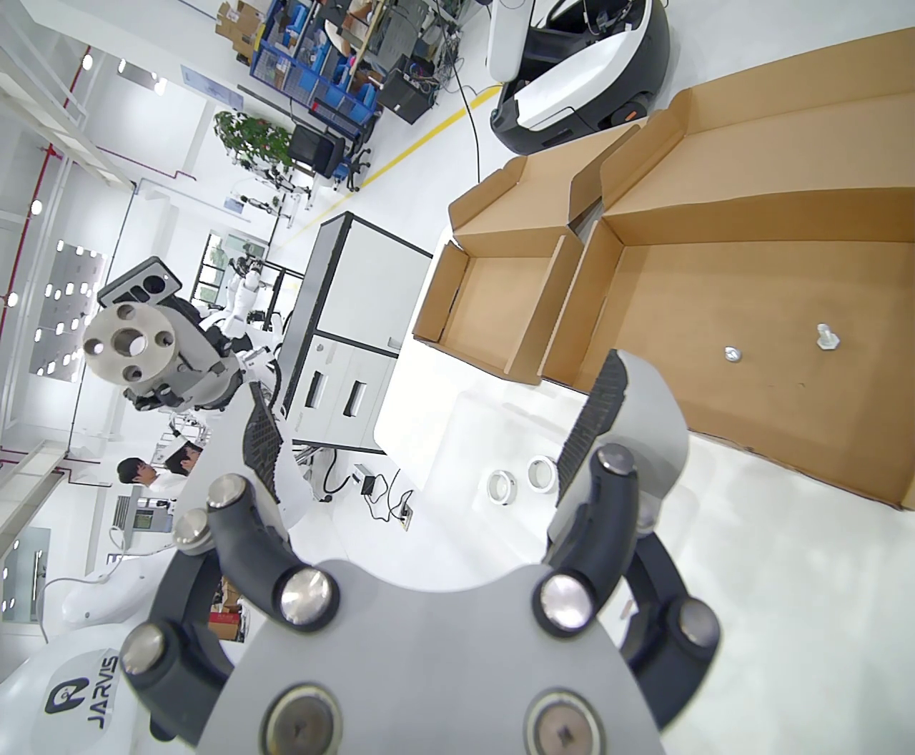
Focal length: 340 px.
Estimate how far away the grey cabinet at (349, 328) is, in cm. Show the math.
Physical size ~ 70.4 cm
Edge pixels: (320, 444), (375, 227)
Size in the image = sqrt((375 - 320)**2 + (444 - 227)**2) = 224 px
Depth = focal length * physical size / size in the image = 340 * 70.4 / 224 = 106.9 cm
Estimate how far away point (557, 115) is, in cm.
128.1
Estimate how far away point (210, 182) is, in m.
5.215
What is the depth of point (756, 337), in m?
0.307
